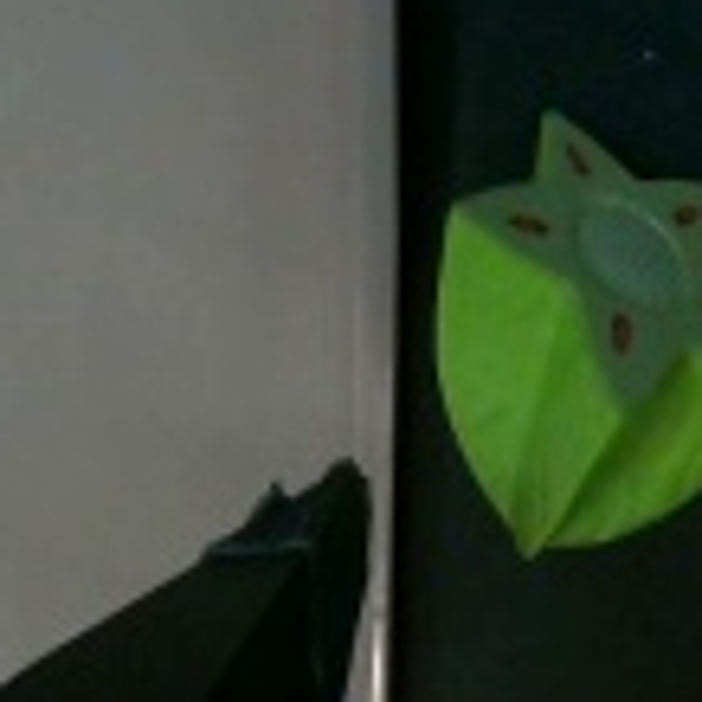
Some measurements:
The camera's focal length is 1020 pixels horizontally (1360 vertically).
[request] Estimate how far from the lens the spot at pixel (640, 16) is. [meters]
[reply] 0.143 m.
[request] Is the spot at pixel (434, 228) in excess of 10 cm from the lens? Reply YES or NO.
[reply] YES.
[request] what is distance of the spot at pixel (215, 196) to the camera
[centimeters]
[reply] 17.2 cm.
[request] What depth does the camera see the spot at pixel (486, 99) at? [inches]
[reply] 6.0 in.
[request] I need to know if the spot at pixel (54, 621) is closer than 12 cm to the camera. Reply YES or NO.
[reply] NO.
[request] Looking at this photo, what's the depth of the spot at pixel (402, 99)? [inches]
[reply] 6.2 in.
